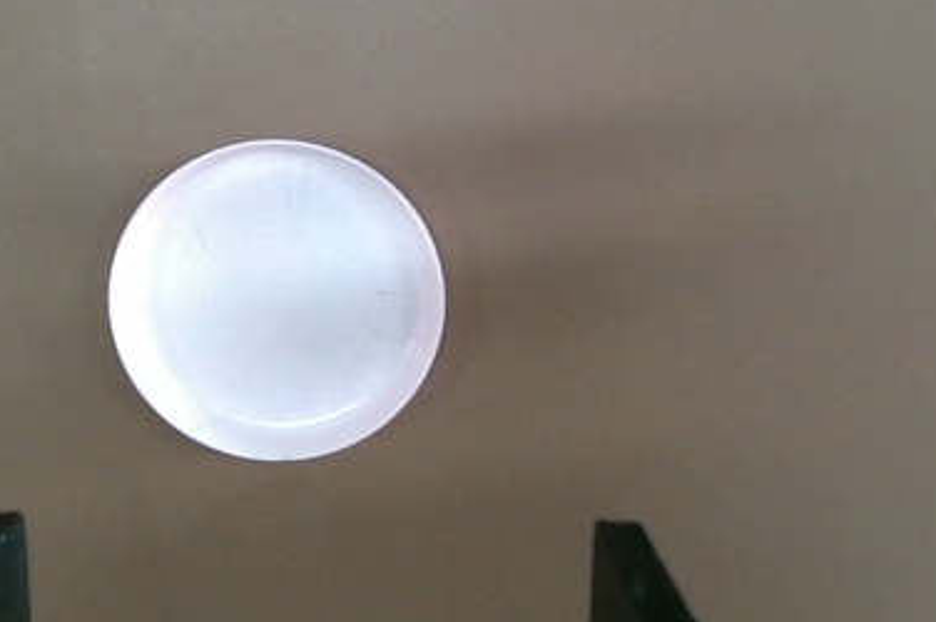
Q1. Measured side to side, is the pink plate larger than 100 mm?
A1. yes

